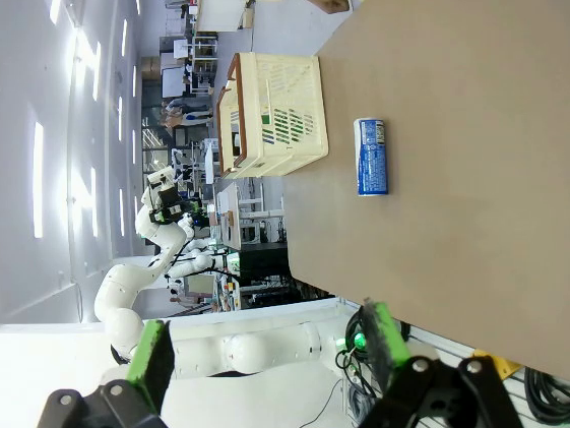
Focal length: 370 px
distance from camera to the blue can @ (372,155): 2.0 ft
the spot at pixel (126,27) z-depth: 16.2 ft
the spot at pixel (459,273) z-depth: 1.5 ft
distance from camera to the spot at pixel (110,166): 15.7 ft
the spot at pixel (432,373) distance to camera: 0.3 ft
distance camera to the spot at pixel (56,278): 10.0 ft
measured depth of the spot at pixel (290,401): 4.2 ft
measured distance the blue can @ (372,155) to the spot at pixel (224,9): 15.6 ft
